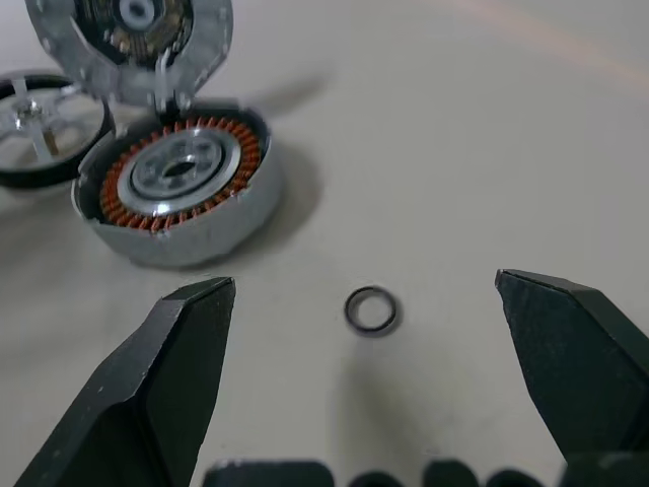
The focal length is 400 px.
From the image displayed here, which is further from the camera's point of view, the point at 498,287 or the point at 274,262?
the point at 274,262

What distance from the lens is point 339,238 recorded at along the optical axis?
18.1cm

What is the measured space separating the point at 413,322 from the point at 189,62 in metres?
0.174

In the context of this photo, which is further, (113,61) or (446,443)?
(113,61)

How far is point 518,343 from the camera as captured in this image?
0.093 m

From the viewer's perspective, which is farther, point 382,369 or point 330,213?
point 330,213

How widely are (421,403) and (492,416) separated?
22mm

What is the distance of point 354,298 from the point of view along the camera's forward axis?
0.160m

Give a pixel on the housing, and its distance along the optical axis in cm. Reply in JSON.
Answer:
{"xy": [176, 183], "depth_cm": 18.1}

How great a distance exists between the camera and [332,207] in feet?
0.635

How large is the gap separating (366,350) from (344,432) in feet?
0.097

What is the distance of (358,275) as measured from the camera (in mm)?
167

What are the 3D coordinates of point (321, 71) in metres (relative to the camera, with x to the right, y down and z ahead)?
(0.003, -0.116, 0.270)

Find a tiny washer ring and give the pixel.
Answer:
(372, 309)

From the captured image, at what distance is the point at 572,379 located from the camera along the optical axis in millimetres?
74

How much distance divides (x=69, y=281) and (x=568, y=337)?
0.198 meters

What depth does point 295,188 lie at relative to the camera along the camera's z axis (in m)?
0.205

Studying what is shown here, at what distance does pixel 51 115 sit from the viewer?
234 mm

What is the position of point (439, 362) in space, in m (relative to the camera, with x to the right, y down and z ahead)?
(0.042, 0.042, 0.138)
